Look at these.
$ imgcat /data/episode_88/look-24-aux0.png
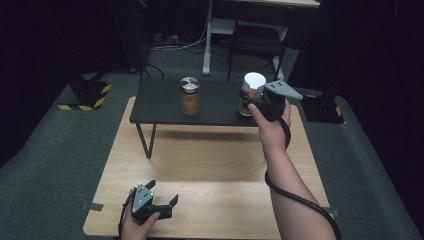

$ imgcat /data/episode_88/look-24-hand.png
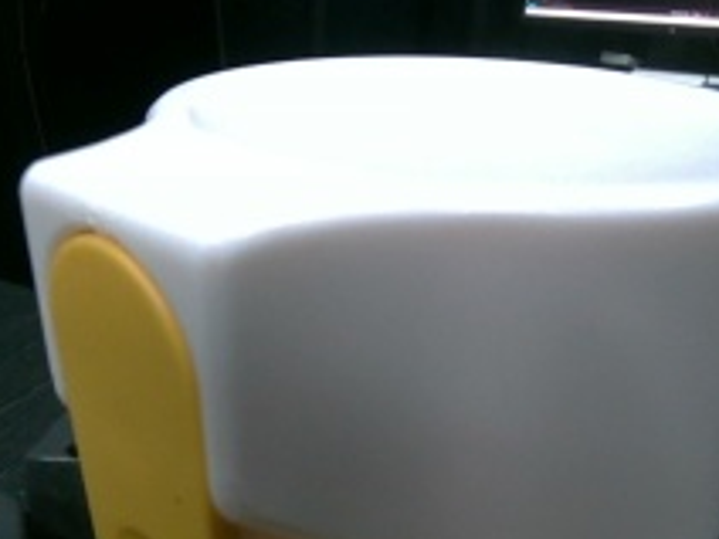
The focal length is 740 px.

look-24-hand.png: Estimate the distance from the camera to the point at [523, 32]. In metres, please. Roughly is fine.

About 2.3 metres

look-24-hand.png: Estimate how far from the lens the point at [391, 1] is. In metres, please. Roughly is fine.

About 2.1 metres

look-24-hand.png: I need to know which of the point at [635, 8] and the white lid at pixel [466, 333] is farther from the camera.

The point at [635, 8]

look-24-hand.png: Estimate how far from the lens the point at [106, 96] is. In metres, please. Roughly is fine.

About 1.2 metres

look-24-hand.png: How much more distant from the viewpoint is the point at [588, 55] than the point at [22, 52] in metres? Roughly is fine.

About 0.9 metres

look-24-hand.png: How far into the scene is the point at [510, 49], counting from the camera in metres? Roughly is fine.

About 2.3 metres

